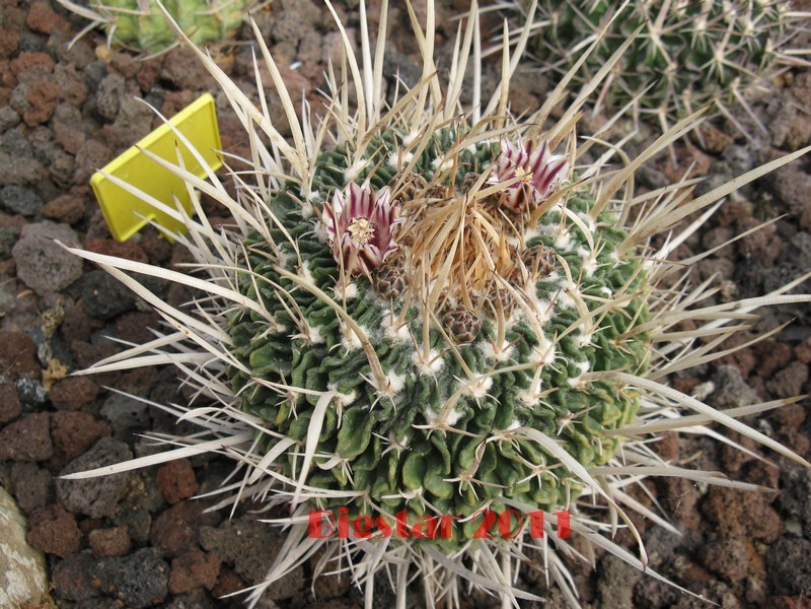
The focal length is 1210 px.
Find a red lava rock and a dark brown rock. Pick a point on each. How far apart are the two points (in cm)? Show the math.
Red lava rock: pixel (742, 514), depth ≈ 41.7 cm
Dark brown rock: pixel (180, 528), depth ≈ 39.2 cm
Offset in the image plane ≈ 18.9 cm
Depth offset = 41.7 - 39.2 = 2.5 cm
Straight-line distance = √(offset in the image plane² + depth offset²) = √(18.9² + 2.5²) = 19.1 cm
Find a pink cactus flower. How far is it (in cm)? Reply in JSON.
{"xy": [361, 226], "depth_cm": 33.6}
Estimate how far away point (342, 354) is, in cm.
33.2
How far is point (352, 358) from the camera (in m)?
0.332
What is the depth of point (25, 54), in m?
0.476
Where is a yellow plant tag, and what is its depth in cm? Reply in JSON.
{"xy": [156, 175], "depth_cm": 41.4}
